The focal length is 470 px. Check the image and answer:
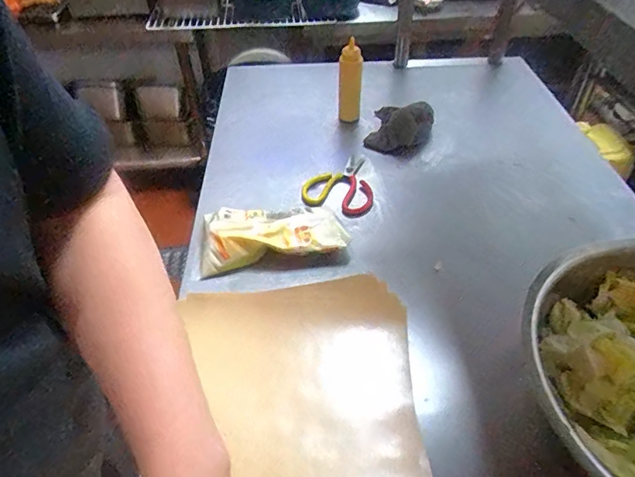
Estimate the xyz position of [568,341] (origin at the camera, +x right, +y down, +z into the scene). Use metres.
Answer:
(0.300, 0.123, 0.559)

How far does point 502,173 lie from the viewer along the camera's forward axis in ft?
3.019

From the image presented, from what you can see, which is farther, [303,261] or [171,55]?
[171,55]

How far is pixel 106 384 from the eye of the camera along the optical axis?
1.131 ft

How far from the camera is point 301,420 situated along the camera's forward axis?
0.561m

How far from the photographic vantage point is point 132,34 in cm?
170.2

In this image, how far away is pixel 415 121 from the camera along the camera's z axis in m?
0.979

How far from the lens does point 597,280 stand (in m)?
0.610

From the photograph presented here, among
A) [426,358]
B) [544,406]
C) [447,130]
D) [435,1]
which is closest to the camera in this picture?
[544,406]

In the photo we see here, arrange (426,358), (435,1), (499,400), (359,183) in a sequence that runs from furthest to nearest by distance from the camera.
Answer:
1. (435,1)
2. (359,183)
3. (426,358)
4. (499,400)

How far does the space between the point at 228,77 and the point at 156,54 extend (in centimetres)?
73.6

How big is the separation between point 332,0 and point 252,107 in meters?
0.767

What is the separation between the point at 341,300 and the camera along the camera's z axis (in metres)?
0.679

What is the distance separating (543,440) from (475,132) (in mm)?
682

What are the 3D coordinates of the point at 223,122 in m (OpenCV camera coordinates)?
(-0.214, -0.264, 1.065)

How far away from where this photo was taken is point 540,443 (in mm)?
464

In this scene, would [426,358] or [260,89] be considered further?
[260,89]

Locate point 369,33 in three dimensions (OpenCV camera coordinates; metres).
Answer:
(0.171, -0.669, 1.526)

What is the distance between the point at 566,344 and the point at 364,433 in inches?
10.39

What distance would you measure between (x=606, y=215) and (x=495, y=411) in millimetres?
452

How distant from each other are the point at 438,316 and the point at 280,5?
1.472 meters

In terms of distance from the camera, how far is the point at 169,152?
1961 millimetres
